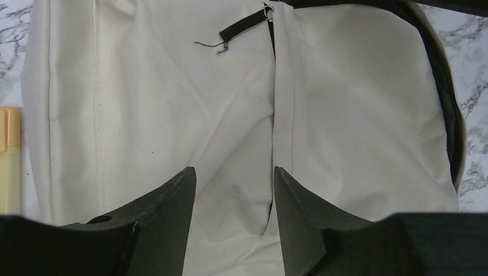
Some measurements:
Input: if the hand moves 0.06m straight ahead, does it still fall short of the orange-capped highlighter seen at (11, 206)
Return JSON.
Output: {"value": false}
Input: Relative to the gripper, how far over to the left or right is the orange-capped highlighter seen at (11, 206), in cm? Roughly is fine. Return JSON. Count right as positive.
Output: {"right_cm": -22}
